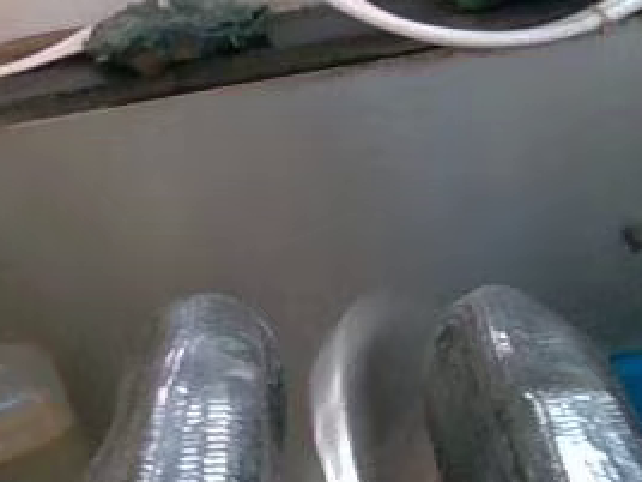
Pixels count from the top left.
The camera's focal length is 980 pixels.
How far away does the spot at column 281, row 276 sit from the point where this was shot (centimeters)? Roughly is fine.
42 cm

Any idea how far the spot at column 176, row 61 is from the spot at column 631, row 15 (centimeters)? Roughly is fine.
18 cm

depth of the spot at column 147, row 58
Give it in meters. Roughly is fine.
0.39 m

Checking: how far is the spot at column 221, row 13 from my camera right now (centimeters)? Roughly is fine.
40 cm

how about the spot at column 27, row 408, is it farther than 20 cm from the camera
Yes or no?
Yes

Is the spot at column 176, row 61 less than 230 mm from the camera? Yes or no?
No

